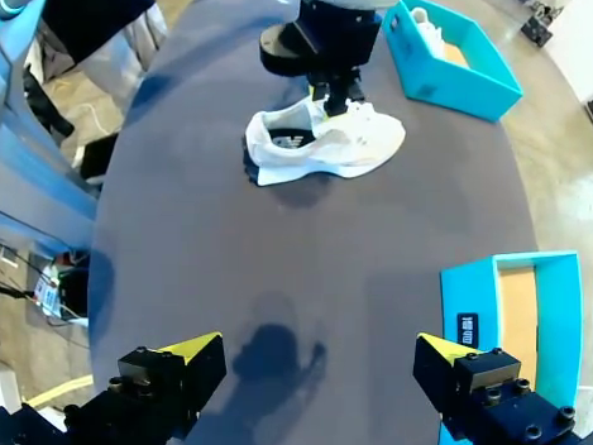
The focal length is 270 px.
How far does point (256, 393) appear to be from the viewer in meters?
0.345

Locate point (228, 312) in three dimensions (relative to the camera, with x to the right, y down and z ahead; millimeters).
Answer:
(-106, 136, 382)

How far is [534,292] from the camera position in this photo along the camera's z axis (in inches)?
16.16

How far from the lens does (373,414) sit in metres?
0.341

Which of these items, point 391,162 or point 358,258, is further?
point 391,162

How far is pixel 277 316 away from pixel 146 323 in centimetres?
22.2

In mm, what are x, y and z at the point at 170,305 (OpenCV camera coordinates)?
(-205, 127, 377)

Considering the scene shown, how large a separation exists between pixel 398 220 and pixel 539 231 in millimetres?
1815

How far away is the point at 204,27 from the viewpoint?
0.598 meters

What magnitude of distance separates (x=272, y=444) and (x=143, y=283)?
337mm

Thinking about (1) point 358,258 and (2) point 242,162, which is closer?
(1) point 358,258

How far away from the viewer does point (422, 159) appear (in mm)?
490

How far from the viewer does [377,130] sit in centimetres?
41.8

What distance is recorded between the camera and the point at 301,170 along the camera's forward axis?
0.435 meters

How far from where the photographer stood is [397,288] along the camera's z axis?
408 millimetres

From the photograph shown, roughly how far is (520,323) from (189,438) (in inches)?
27.07

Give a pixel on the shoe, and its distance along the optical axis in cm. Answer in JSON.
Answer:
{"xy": [329, 139], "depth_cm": 37.5}

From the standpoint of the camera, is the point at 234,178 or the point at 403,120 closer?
the point at 234,178
